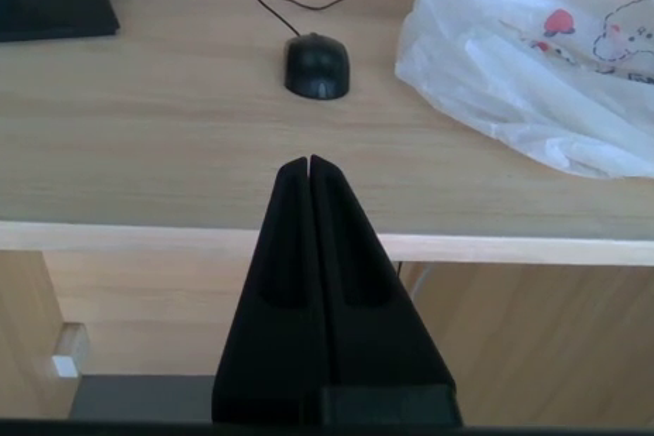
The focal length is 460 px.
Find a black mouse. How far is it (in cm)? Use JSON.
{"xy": [319, 69], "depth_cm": 34.5}
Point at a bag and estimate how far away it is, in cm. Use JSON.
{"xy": [594, 109], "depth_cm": 26.2}
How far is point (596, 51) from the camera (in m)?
0.425
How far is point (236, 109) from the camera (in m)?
0.326
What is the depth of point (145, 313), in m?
0.987
